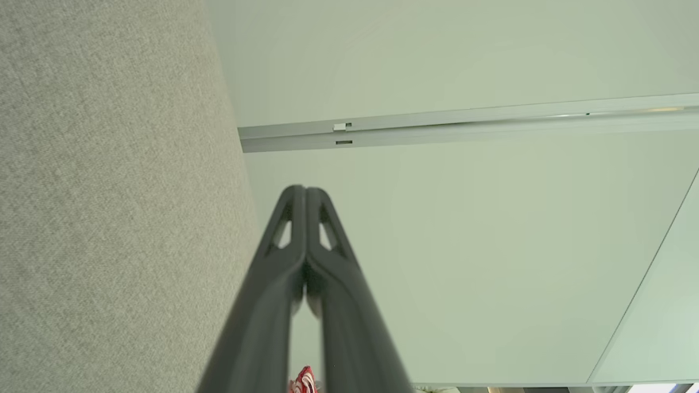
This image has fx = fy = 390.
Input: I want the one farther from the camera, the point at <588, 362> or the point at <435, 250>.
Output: point at <588, 362>
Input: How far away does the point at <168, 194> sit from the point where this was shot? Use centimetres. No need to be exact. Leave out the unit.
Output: 25
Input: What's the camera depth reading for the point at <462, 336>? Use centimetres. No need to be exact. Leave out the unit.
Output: 119
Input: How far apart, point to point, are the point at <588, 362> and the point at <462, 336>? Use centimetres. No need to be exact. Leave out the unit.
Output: 42
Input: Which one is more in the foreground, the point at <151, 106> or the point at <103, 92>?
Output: point at <103, 92>
